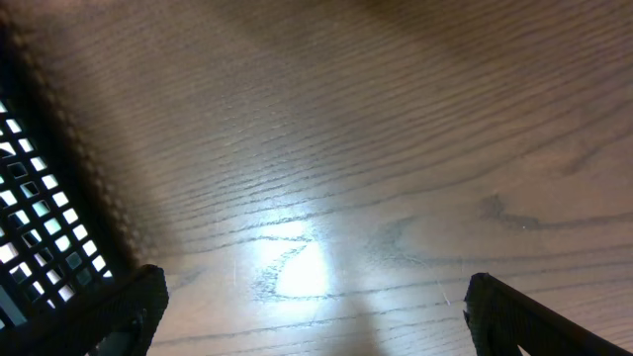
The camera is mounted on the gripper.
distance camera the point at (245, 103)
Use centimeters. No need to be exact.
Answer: 20cm
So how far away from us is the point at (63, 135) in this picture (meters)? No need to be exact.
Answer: 0.21m
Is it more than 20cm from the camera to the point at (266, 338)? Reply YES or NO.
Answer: YES
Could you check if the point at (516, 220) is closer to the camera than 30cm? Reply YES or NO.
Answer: YES
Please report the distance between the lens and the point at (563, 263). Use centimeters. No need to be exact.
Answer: 22cm
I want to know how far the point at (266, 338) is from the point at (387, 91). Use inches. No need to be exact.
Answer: 8in
